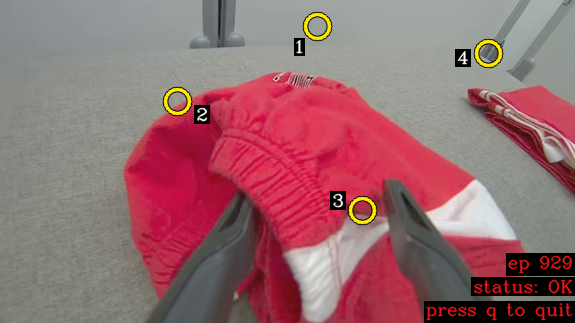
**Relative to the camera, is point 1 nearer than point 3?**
no

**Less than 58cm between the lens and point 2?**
yes

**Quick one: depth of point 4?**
101cm

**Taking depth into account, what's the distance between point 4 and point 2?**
117cm

